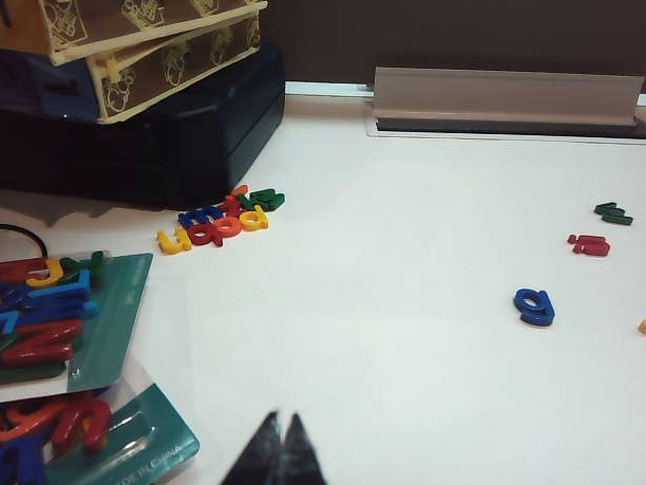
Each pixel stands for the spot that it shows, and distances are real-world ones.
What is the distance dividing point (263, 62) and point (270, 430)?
1.289 feet

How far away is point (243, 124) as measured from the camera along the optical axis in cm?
45.7

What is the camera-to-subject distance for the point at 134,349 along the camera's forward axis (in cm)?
29.3

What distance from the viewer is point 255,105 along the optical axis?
0.488 meters

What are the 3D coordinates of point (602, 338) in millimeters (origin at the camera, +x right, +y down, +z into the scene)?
(180, 62, 309)

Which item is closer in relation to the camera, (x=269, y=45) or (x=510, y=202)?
(x=510, y=202)

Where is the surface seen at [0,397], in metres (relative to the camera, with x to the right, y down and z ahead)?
(-0.149, 0.072, 0.223)

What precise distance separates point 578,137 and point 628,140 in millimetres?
61

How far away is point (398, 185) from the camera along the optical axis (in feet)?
1.578

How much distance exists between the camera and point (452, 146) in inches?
22.30

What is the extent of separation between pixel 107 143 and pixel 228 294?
0.568 feet

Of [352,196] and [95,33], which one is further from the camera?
[352,196]

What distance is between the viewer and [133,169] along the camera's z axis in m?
0.409

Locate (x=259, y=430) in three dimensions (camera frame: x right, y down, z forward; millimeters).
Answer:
(-33, 96, 247)

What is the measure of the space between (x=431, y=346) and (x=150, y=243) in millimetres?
233

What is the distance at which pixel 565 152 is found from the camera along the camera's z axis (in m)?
0.560

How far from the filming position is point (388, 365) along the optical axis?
11.27 inches

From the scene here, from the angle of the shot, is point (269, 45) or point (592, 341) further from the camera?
point (269, 45)

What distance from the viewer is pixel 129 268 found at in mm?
316

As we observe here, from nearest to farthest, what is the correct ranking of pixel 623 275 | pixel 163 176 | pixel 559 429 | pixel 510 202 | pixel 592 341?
pixel 559 429 → pixel 592 341 → pixel 623 275 → pixel 163 176 → pixel 510 202

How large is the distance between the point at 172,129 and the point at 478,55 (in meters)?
0.468

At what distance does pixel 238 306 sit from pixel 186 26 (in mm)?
237

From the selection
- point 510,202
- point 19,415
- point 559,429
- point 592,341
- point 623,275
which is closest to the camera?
point 19,415
